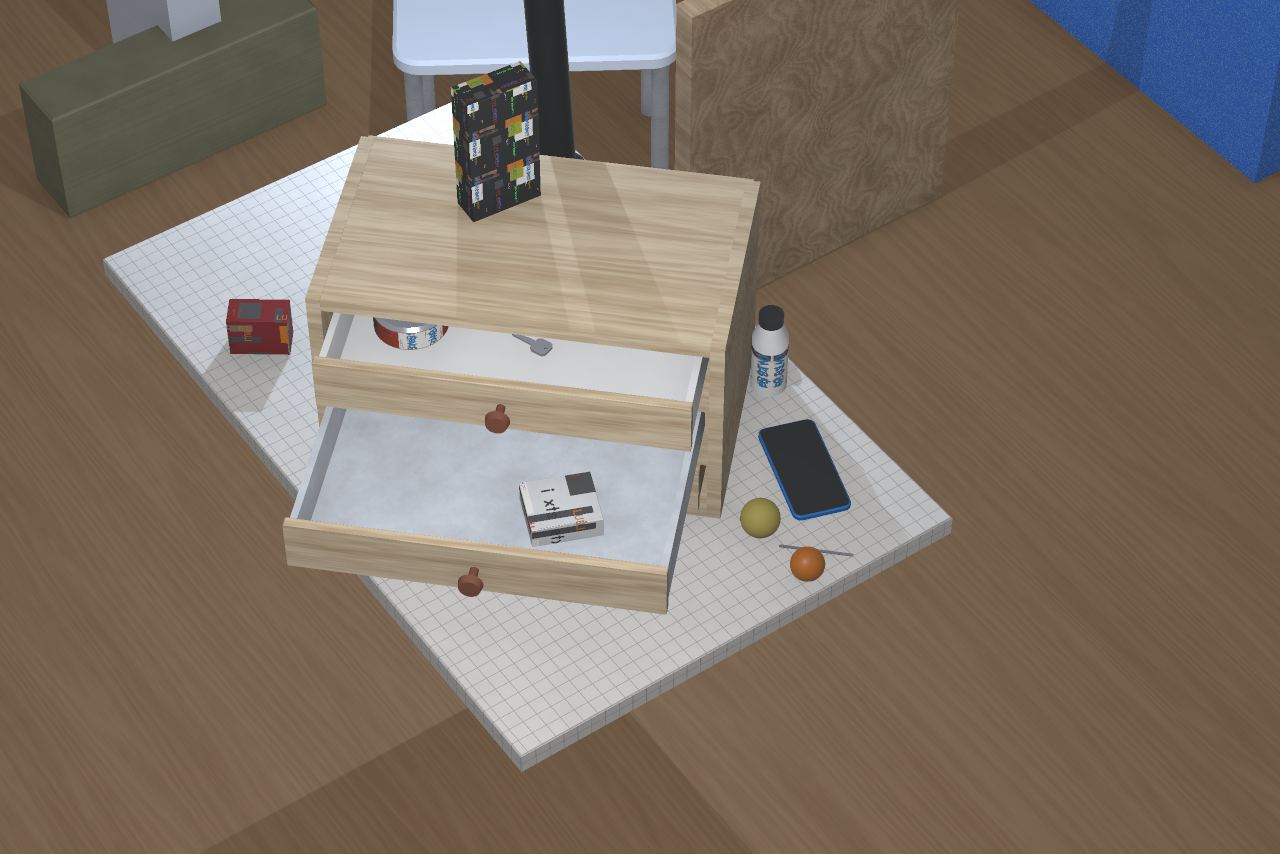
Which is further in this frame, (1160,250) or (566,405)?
(1160,250)

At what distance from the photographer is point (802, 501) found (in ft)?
11.683

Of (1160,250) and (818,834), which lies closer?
(818,834)

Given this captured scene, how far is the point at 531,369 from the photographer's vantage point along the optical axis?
344.7 cm

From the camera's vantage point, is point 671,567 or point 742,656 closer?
point 671,567

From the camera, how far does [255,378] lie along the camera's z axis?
3.706m

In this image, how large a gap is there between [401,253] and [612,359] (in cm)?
26.3

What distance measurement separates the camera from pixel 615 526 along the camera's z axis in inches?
134.05

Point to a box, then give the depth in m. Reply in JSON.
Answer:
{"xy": [259, 326], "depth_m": 3.697}

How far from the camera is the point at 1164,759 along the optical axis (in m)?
4.397

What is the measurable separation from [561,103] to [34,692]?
4.501ft

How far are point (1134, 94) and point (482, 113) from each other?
88.76 inches

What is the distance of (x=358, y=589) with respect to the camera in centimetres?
461.1

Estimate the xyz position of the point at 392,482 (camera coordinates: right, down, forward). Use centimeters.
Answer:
(-27.5, 6.2, 344.9)

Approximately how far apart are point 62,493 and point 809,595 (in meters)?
1.661

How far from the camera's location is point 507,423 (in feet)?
10.968

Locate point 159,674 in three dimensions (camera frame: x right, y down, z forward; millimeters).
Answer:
(-697, 359, 4502)

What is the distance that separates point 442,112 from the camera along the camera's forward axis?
4032 mm
